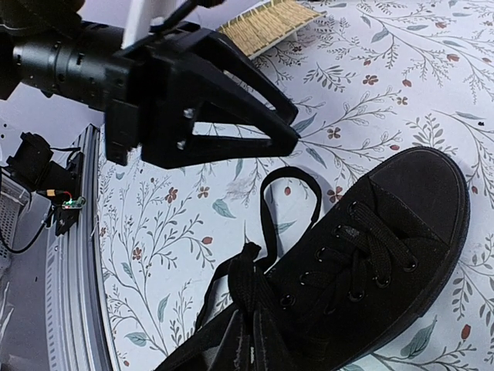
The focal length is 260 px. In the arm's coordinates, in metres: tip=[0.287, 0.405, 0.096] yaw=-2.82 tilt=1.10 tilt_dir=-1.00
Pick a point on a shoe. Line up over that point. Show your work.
Shoe: pixel (364, 272)
Where the gripper would land: (279, 323)
Error right in the picture ≈ 0.045 m
Error up in the picture ≈ 0.021 m
Picture right, in the arm's axes = (cos(yaw), sin(yaw)) = (cos(-2.82), sin(-2.82)) = (-0.949, -0.316)
Picture up, in the arm's axes = (-sin(yaw), cos(yaw)) = (0.316, -0.949)
Move = error right * picture right + error up * picture up = 0.045 * (-0.949, -0.316) + 0.021 * (0.316, -0.949) = (-0.036, -0.034) m
Goal = tip + move = (0.287, 0.405) + (-0.036, -0.034) = (0.251, 0.371) m
Distance to move = sqrt((-0.036)^2 + (-0.034)^2) = 0.050 m
Lined up to begin with (within 0.02 m)? 0.050 >= 0.02, so no
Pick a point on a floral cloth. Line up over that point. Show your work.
Floral cloth: pixel (384, 77)
Where the gripper would land: (279, 323)
Error right in the picture ≈ 0.118 m
Error up in the picture ≈ 0.209 m
Picture right, in the arm's axes = (cos(yaw), sin(yaw)) = (cos(-2.82), sin(-2.82)) = (-0.949, -0.316)
Picture up, in the arm's axes = (-sin(yaw), cos(yaw)) = (0.316, -0.949)
Move = error right * picture right + error up * picture up = 0.118 * (-0.949, -0.316) + 0.209 * (0.316, -0.949) = (-0.046, -0.236) m
Goal = tip + move = (0.287, 0.405) + (-0.046, -0.236) = (0.241, 0.169) m
Distance to move = sqrt((-0.046)^2 + (-0.236)^2) = 0.240 m
Lined up to begin with (within 0.02 m)? 0.240 >= 0.02, so no
